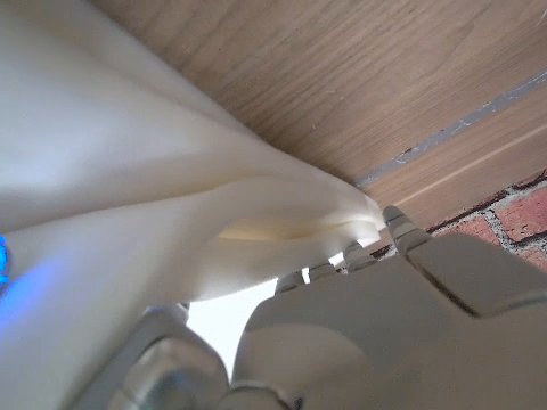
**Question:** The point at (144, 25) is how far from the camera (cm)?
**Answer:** It's roughly 8.2 cm from the lens.

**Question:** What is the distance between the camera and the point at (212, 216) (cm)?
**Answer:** I'd estimate 10.3 cm.

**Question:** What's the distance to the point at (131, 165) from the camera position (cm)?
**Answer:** Somewhere near 9.3 cm.

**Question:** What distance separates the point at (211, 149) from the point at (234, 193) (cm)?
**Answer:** Looks like 1.9 cm.

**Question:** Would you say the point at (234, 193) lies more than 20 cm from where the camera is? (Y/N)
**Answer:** N

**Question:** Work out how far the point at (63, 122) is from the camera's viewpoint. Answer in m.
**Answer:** It's roughly 0.081 m from the lens.

